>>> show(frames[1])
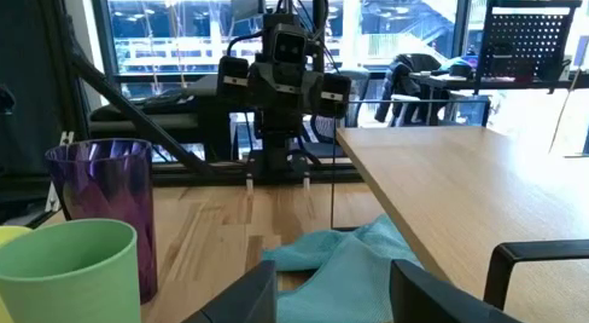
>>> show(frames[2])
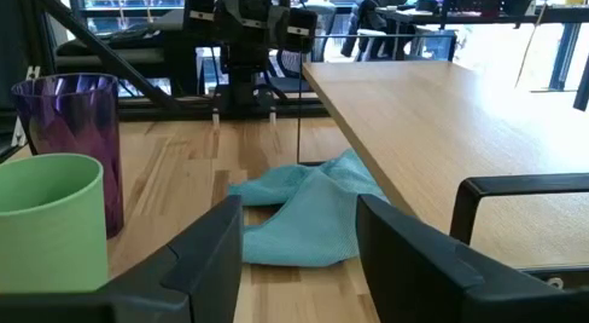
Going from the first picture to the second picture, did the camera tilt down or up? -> Down.
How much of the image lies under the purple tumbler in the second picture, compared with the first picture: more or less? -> More.
